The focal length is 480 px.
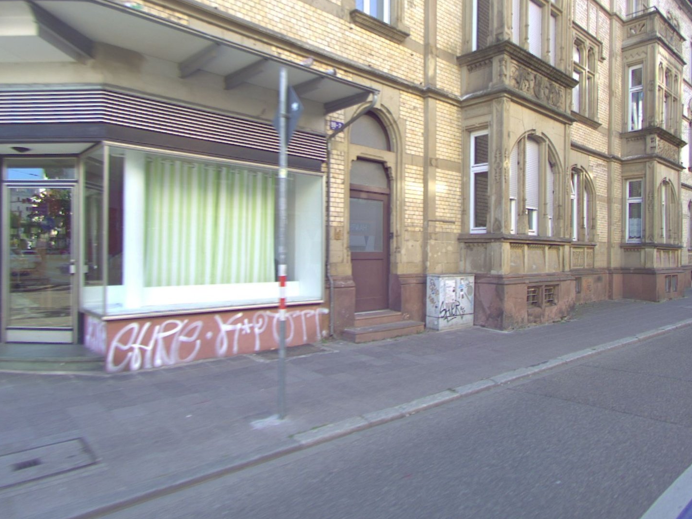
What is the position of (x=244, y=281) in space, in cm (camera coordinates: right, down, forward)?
(-160, 33, 752)

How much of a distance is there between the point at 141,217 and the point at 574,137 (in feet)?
41.5

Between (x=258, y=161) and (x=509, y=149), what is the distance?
5.37 metres

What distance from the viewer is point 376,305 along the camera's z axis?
9.04 meters

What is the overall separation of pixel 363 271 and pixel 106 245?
4598mm

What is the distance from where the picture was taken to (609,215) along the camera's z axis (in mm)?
15995

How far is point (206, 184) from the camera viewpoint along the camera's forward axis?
7074mm

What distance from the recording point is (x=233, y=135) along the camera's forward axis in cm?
668

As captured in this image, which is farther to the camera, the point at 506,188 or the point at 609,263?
the point at 609,263

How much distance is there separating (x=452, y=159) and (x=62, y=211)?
11.3 m

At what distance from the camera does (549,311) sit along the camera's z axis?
10627 mm

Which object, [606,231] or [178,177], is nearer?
[178,177]

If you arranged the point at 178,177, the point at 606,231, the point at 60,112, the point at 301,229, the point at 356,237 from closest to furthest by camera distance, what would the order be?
the point at 60,112 < the point at 178,177 < the point at 301,229 < the point at 356,237 < the point at 606,231

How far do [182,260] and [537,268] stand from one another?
7.45 metres

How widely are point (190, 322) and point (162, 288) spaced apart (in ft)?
2.37

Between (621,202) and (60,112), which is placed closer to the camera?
(60,112)

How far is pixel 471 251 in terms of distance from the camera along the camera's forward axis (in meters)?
10.2

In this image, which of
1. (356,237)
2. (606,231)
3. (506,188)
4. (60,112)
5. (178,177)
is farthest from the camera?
(606,231)

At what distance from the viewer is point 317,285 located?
7.83m

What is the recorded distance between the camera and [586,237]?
1494 cm

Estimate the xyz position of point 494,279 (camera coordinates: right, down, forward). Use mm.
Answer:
(2925, 379, 9590)

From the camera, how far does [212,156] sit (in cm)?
630

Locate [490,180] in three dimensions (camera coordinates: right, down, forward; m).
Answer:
(2.93, -1.53, 9.77)
